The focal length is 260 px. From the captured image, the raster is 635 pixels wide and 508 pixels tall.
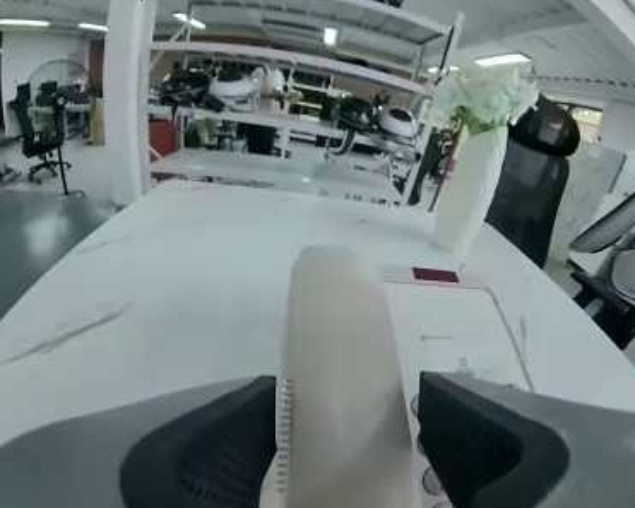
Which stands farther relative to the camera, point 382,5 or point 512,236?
point 382,5

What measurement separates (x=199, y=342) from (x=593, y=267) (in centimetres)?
369.8

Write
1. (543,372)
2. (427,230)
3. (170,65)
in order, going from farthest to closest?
(170,65)
(427,230)
(543,372)

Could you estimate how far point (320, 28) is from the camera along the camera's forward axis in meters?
3.843

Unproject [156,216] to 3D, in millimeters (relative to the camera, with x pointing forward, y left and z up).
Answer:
(353, 237, 53)

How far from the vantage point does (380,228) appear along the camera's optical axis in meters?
0.415

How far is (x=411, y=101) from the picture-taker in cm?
172.6

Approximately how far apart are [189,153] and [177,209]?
206.4 cm

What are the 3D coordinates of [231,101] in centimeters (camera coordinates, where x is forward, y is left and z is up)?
(146.5, 56.1, 95.1)

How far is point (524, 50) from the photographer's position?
2.174m

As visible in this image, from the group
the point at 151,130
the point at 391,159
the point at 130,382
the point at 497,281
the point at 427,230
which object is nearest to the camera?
the point at 130,382

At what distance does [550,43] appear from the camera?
67.92 inches

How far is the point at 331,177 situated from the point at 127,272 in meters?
1.907

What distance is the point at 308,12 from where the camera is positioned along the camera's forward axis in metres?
1.446

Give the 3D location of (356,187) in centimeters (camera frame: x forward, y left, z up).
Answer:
(190.4, -29.4, 51.1)

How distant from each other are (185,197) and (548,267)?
11.283ft

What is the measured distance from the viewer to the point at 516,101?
222mm

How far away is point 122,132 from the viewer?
1447 millimetres

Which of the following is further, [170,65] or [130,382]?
[170,65]

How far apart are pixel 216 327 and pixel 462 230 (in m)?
0.340

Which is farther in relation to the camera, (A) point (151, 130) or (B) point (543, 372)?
(A) point (151, 130)

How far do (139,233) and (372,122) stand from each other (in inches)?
63.87

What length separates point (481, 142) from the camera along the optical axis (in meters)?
0.286
